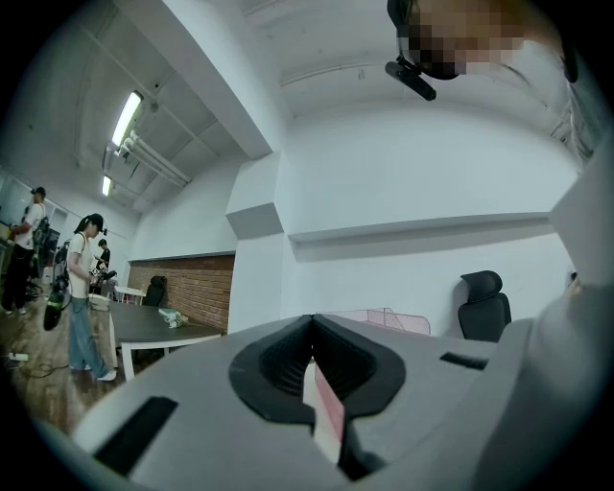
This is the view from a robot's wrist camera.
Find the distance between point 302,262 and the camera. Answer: Roughly 101.0 centimeters.
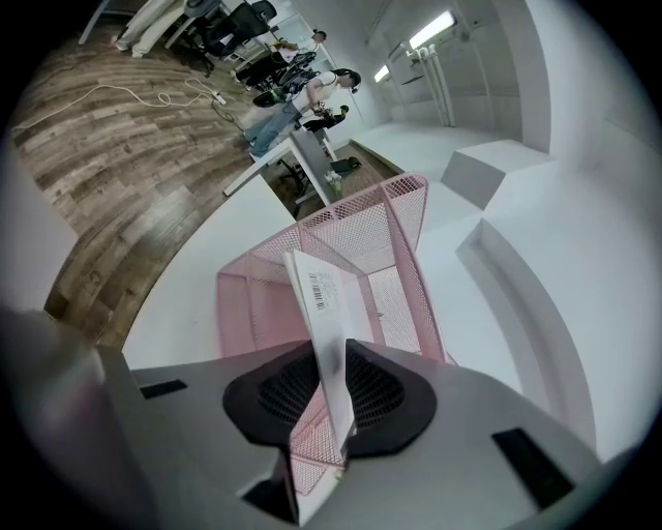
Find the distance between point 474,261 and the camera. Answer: Roughly 59.5 centimeters.
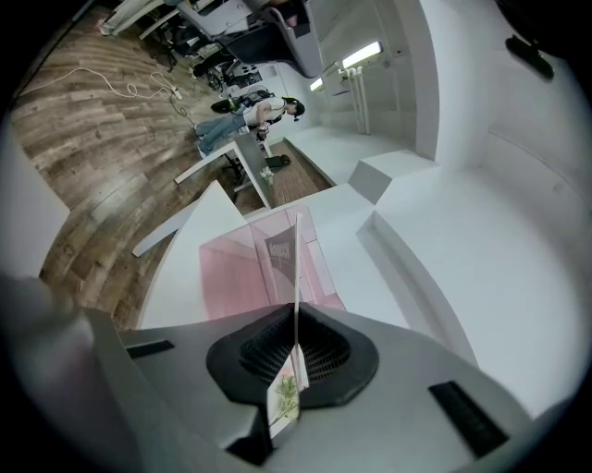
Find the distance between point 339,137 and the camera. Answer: Roughly 261.7 centimeters.
